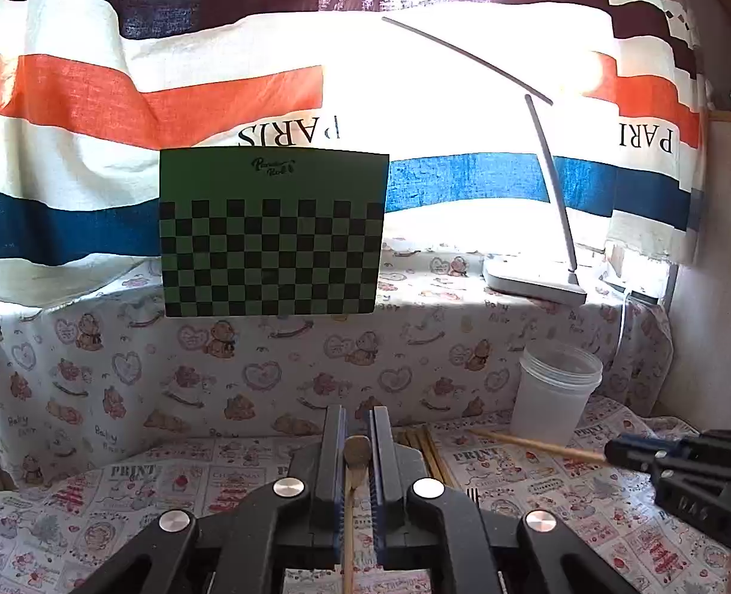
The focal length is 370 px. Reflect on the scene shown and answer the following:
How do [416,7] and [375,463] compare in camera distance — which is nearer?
[375,463]

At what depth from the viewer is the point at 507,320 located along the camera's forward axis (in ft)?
1.257

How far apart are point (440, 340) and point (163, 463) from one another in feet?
0.991

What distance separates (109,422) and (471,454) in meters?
0.375

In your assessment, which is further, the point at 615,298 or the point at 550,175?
the point at 615,298

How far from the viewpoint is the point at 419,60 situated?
0.387 metres

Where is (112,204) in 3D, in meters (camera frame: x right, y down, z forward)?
(-0.231, -0.089, 0.273)

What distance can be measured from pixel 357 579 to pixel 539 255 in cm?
48.0

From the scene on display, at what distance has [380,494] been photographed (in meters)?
0.075

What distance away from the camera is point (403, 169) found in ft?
1.403

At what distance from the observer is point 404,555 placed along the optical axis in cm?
6.1

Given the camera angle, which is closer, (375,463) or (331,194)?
(375,463)

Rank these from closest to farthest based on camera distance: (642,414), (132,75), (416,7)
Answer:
(132,75), (416,7), (642,414)

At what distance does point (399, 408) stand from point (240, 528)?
0.339 meters

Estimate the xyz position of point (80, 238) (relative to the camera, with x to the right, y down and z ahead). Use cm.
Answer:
(-26.5, -6.0, 26.6)

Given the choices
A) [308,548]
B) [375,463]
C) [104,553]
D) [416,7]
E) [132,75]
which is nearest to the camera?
[308,548]

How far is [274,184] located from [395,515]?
237 mm

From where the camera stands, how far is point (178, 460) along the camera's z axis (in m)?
0.290

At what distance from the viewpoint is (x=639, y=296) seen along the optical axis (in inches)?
17.93

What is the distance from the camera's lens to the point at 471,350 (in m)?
0.380

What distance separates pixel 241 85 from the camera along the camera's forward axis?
0.289 metres

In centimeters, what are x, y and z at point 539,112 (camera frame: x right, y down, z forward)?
(21.0, -22.4, 37.0)
